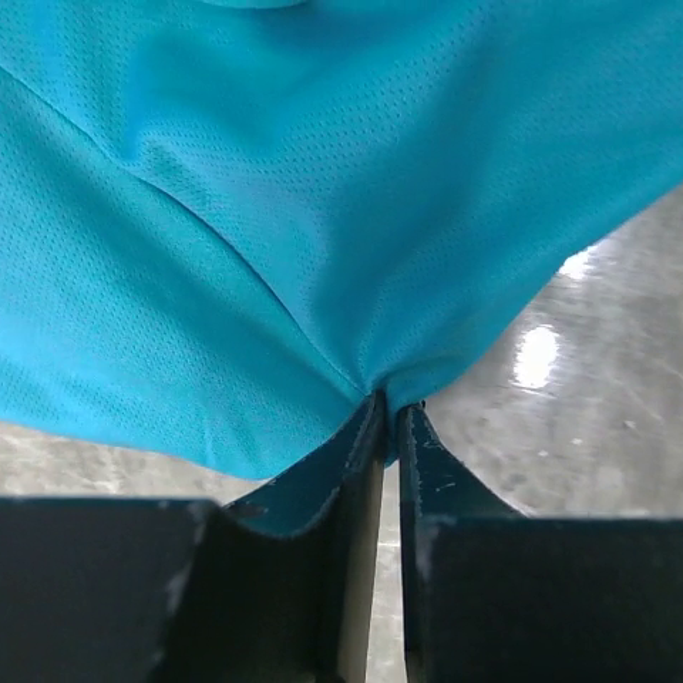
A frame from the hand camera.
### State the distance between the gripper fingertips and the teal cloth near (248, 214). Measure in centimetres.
6 centimetres

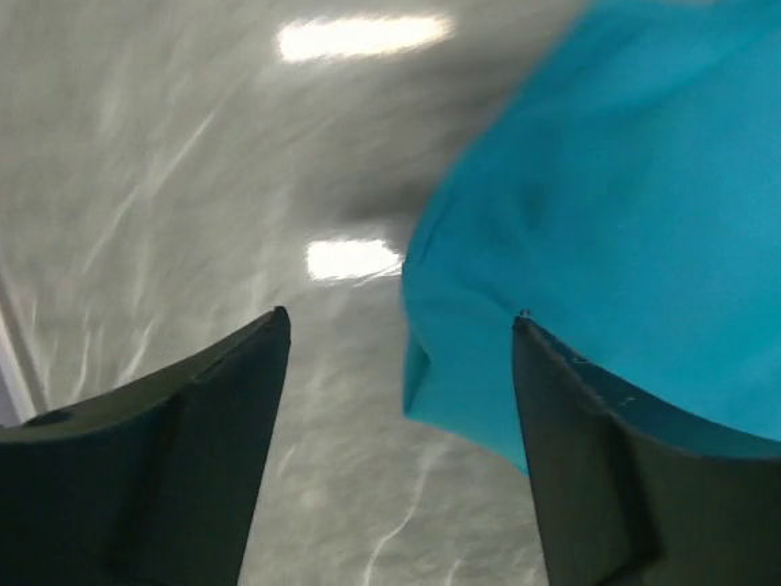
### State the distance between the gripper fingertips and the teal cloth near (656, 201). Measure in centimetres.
13 centimetres

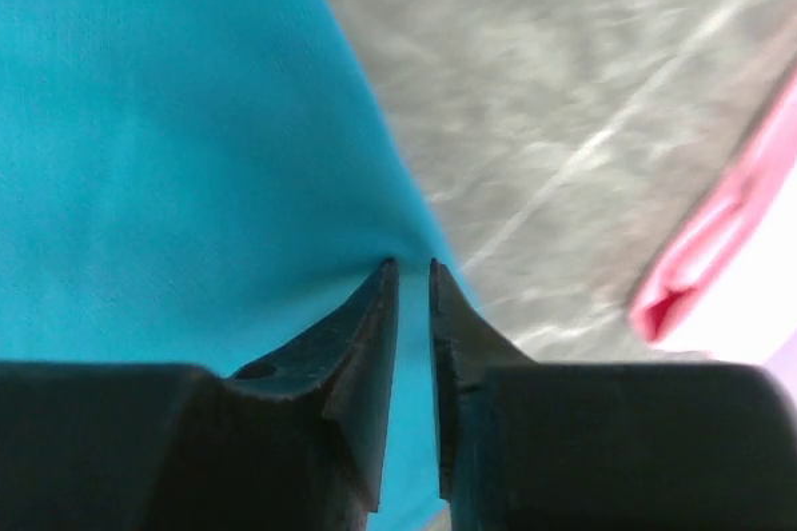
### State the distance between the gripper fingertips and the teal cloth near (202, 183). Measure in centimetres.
6 centimetres

